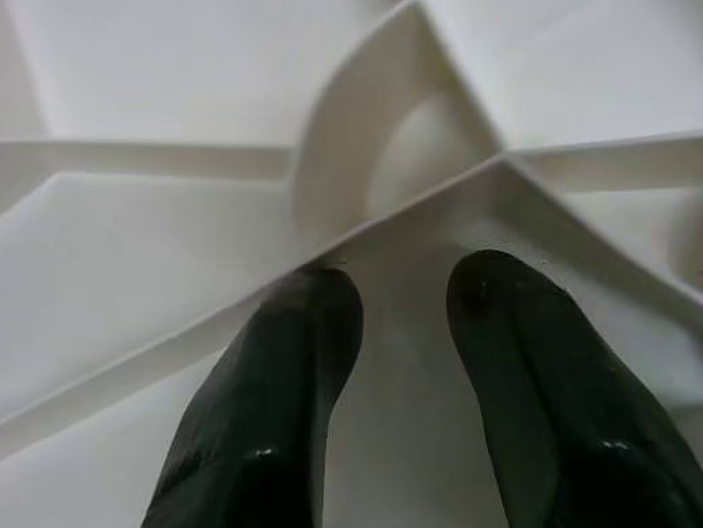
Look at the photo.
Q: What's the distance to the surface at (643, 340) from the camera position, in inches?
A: about 3.8 inches
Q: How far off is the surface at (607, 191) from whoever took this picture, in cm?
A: about 10.1 centimeters
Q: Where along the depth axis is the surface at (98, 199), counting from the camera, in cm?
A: about 12.9 centimeters
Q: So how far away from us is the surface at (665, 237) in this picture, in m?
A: about 0.099 meters
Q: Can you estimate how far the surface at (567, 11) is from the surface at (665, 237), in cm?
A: about 4.8 centimeters
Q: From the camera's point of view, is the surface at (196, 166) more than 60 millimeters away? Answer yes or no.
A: yes
